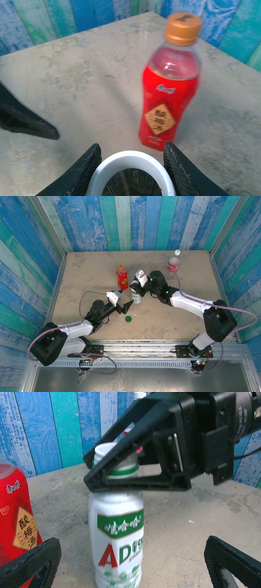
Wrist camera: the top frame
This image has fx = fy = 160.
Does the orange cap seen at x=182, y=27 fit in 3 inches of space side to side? yep
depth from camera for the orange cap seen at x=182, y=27 The range from the camera to the orange cap seen at x=182, y=27 is 12.9 centimetres.
